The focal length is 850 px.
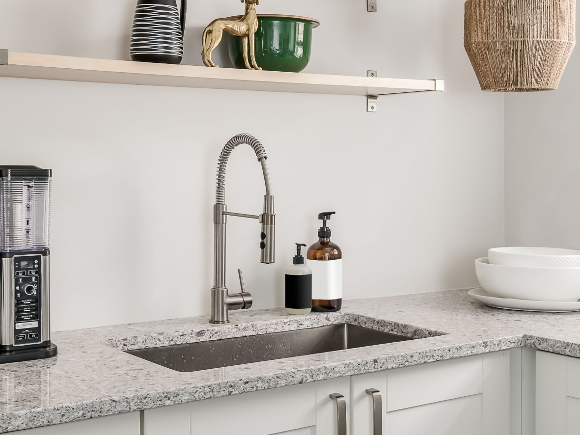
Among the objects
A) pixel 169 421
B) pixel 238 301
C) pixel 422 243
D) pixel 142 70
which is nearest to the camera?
pixel 169 421

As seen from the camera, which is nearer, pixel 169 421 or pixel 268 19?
pixel 169 421

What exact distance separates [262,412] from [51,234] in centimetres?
73

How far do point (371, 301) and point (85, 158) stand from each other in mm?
971

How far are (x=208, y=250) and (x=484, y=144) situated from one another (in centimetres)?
112

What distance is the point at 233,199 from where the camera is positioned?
235cm

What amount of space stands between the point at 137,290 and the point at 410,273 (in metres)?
0.93

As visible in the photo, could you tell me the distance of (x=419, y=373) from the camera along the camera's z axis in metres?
1.90

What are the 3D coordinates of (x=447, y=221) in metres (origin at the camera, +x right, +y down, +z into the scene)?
(0.52, 0.01, 2.80)

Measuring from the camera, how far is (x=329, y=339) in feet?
7.74

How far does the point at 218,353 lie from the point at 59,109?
72 centimetres

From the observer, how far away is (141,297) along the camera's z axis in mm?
2216

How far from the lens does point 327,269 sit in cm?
235

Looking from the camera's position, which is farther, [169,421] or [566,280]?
[566,280]

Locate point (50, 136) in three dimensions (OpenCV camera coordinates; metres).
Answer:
(-0.58, -0.20, 2.06)

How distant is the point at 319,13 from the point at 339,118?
32 centimetres

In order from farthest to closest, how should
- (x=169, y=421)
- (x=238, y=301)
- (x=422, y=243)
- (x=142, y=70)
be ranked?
(x=422, y=243) > (x=238, y=301) > (x=142, y=70) > (x=169, y=421)

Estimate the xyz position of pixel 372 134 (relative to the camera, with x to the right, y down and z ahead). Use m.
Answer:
(0.25, -0.26, 2.61)

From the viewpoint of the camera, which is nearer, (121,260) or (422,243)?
(121,260)

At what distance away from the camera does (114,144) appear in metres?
2.15

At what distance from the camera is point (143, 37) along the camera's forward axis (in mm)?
1960

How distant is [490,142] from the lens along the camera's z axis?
2.91 metres

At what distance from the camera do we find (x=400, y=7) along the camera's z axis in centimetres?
265
